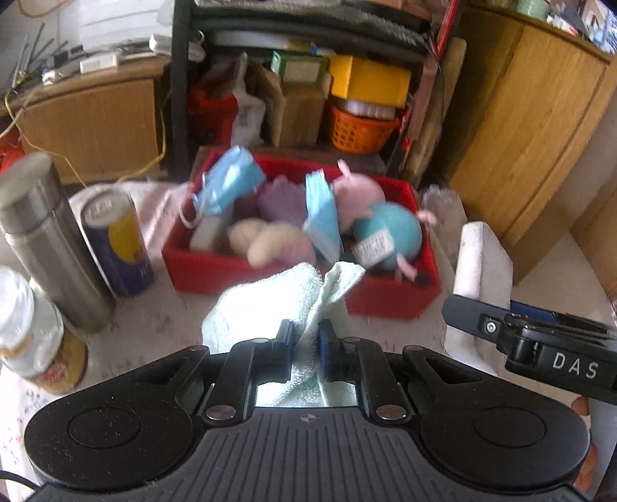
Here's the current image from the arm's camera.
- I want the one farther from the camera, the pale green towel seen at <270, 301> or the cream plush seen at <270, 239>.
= cream plush
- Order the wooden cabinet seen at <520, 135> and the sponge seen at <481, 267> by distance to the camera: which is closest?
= sponge
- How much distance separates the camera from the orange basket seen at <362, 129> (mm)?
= 745
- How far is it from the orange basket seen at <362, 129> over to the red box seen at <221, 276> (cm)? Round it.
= 66
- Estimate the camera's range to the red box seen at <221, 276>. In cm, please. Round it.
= 27
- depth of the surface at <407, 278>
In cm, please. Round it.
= 29
